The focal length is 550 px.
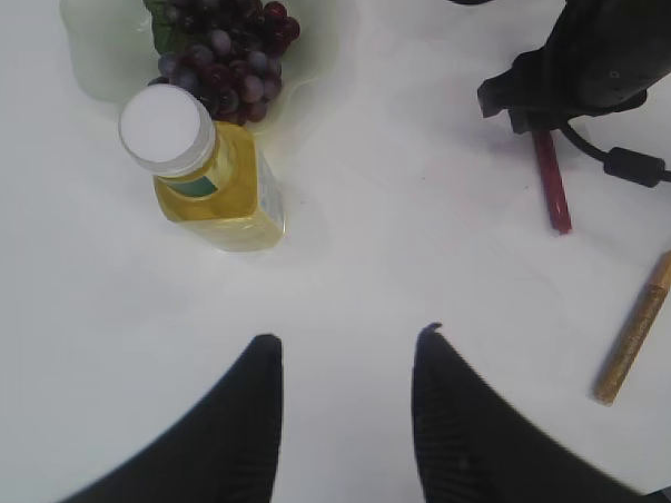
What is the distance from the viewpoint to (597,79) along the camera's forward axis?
0.307 metres

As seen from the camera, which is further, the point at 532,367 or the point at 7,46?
the point at 7,46

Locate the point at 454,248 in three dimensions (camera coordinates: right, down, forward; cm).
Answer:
(9.5, -0.2, 43.5)

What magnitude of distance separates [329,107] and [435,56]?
10.0 cm

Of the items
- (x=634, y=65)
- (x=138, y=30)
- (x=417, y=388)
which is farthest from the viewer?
(x=138, y=30)

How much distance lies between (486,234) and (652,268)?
0.419 ft

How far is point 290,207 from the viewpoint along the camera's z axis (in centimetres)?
44.6

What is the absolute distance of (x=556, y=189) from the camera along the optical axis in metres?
0.428

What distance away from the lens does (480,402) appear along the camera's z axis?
0.090m

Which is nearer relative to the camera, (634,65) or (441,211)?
(634,65)

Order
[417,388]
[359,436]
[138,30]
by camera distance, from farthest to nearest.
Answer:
[138,30]
[359,436]
[417,388]

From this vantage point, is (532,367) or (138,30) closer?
(532,367)

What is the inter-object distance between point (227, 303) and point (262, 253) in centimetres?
4.8

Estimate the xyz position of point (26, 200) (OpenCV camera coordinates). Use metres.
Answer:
(-0.257, -0.042, 0.458)

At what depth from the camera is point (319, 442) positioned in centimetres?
41.9

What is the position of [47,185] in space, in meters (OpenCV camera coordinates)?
(-0.240, -0.055, 0.458)

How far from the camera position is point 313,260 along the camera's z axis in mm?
439

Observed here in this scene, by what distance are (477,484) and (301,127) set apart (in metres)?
0.409

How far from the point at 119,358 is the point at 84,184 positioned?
0.483ft

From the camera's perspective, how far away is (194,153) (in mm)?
253

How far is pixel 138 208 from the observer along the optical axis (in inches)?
17.79

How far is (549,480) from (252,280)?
382 mm

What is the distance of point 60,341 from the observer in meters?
0.440
